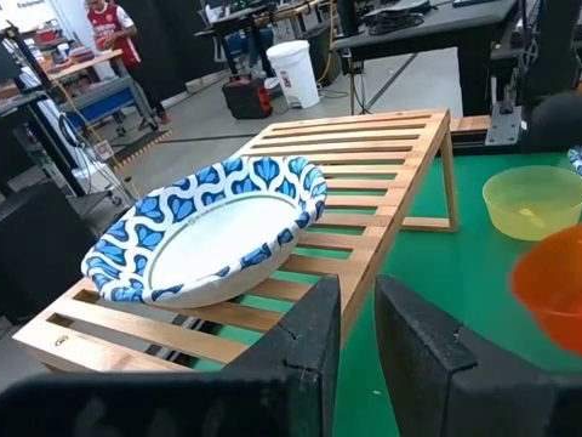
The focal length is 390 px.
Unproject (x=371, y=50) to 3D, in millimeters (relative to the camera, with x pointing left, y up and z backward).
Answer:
(-226, 468, -1081)

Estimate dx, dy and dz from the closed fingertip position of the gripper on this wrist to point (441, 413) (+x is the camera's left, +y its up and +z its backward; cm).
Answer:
(-0.5, -1.0, 4.9)

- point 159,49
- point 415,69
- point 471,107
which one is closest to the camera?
point 471,107

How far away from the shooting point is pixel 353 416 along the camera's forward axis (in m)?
0.350

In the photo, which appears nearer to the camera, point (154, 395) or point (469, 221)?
point (154, 395)

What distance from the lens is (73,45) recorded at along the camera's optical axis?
4353 millimetres

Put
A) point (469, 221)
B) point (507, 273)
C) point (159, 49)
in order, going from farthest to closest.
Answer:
point (159, 49)
point (469, 221)
point (507, 273)

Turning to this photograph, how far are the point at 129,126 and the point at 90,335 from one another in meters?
4.979

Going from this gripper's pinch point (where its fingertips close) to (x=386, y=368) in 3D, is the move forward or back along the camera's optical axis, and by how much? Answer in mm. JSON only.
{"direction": "back", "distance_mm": 19}

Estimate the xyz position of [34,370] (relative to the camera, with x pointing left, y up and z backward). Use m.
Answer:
(1.131, -0.675, -1.809)

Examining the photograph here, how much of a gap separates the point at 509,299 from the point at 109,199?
3237 millimetres

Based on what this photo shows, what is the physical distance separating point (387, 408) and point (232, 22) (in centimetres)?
458.8

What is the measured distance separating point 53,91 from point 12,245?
159.8 cm

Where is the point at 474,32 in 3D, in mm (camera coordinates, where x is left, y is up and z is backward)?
(-444, 450, -914)

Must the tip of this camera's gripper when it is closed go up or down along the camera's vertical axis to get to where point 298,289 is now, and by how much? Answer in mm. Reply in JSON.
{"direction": "down", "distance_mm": 27}

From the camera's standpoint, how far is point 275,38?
4.609 meters

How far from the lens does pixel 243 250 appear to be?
307 mm

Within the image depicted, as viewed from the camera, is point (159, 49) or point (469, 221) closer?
point (469, 221)

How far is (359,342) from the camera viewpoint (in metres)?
0.416

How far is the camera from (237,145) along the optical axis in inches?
135.57

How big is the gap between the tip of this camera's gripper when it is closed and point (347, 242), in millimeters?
178

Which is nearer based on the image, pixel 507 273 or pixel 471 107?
pixel 507 273

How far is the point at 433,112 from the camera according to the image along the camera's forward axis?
0.440m

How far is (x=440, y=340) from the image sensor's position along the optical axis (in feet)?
0.219

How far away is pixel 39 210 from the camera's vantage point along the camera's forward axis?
2.206 m

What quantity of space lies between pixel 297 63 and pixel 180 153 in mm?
1348

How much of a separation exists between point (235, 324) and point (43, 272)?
2.279 m
